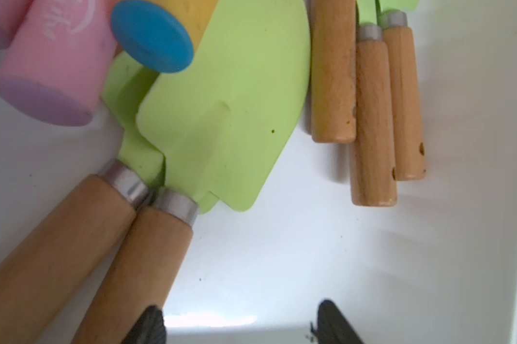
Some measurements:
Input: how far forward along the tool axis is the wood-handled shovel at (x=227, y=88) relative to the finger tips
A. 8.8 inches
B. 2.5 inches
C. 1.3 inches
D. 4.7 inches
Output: B
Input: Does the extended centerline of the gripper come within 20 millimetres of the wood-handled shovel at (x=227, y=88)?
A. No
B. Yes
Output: A
